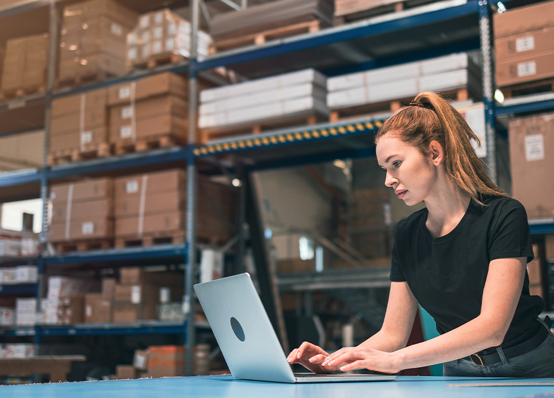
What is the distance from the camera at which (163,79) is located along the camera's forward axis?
6.27 metres

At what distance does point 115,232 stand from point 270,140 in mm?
2220

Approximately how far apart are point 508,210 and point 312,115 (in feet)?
12.9

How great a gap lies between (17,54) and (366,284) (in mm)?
6018

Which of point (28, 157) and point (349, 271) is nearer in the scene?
point (349, 271)

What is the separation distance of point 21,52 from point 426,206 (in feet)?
23.5

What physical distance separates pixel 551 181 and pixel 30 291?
633cm

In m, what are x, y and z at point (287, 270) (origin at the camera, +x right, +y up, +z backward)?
(0.23, -1.52, -12.09)

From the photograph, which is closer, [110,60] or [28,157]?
[110,60]

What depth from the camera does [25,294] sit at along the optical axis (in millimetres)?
8523

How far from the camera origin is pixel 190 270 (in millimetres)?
6023

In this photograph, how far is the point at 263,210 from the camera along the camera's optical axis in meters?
7.30

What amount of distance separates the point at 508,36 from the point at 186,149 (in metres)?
3.46

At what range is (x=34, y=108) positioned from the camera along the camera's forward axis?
8008 millimetres

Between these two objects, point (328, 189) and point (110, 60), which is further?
point (328, 189)

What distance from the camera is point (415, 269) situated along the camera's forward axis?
82.6 inches

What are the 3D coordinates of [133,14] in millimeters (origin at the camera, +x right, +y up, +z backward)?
(-1857, 2382, -7379)

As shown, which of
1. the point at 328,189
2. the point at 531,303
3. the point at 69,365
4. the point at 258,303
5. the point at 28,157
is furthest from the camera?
the point at 328,189

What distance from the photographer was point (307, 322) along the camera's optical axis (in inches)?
280

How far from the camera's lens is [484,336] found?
5.57ft

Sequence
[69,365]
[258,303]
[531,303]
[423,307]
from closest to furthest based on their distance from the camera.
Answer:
[258,303] < [531,303] < [423,307] < [69,365]

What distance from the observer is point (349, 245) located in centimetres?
1505

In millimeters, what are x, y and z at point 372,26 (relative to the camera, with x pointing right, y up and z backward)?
(887, 1602, -5305)
